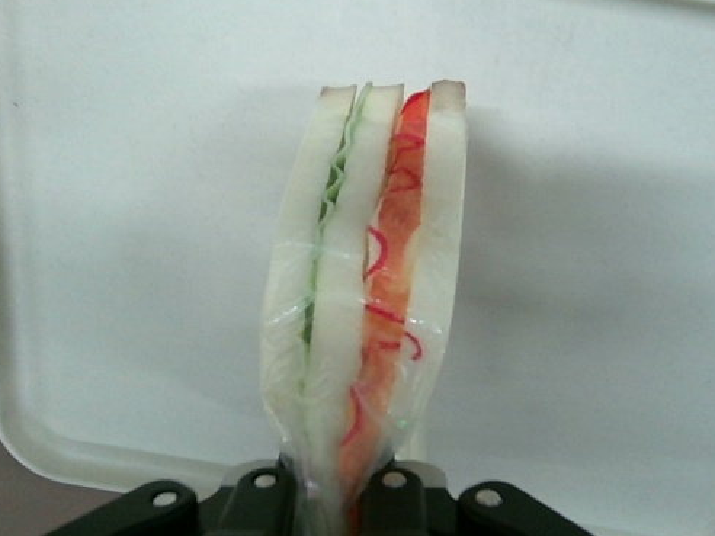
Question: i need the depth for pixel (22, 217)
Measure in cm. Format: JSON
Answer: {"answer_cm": 25.7}

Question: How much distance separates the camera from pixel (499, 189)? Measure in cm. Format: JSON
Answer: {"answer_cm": 22.7}

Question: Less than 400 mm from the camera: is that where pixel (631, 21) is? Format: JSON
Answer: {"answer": true}

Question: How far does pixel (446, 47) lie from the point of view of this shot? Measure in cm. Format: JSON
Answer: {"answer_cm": 21.0}

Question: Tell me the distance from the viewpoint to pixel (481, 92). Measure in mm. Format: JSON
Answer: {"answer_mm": 214}

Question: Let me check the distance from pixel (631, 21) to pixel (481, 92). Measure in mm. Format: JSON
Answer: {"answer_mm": 59}

